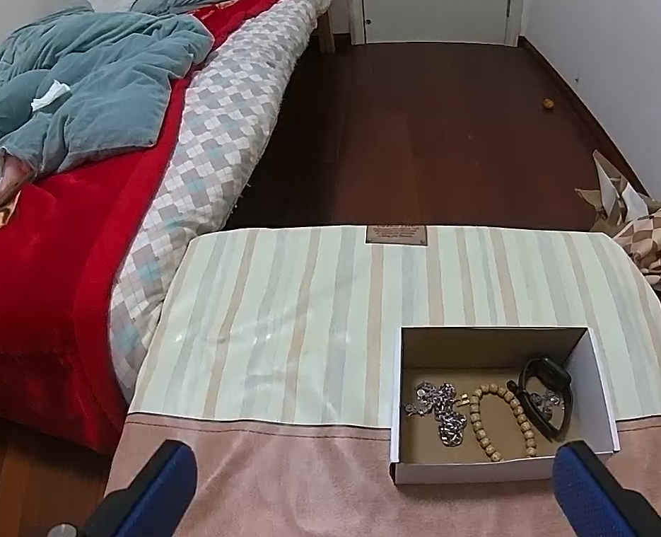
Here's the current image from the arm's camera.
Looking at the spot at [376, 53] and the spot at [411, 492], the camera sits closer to the spot at [411, 492].
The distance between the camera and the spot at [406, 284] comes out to 476 mm.
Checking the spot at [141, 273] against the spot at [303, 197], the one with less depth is the spot at [141, 273].
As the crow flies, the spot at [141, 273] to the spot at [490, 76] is 1870 mm.
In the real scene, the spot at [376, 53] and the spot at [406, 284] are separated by 1975 mm, point to point.
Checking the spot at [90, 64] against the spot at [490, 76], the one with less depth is the spot at [90, 64].
